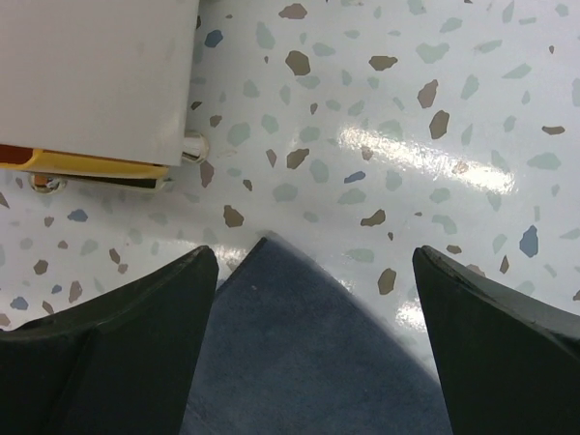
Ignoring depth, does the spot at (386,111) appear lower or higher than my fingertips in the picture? The spot at (386,111) is higher in the picture.
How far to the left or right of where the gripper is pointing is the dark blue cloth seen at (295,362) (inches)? Estimate: 0.6 in left.
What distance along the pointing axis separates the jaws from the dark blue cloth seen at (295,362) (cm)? Still 1.3 cm.
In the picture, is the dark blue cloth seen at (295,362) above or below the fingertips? In the picture, the dark blue cloth seen at (295,362) is below the fingertips.
